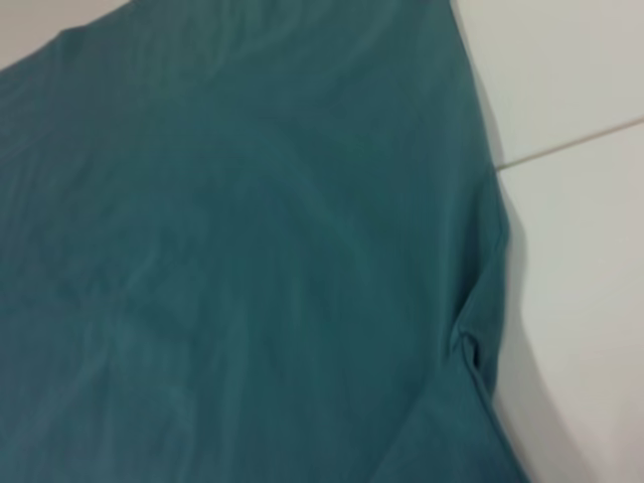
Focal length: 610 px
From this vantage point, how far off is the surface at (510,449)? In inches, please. About 9.1 inches.
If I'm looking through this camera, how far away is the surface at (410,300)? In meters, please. About 0.283 meters.
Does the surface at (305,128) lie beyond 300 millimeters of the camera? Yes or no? Yes.
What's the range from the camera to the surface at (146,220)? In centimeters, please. About 40.0 centimeters.
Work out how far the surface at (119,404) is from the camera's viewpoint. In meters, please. About 0.328 meters.
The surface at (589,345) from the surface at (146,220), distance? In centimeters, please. About 27.8 centimeters.
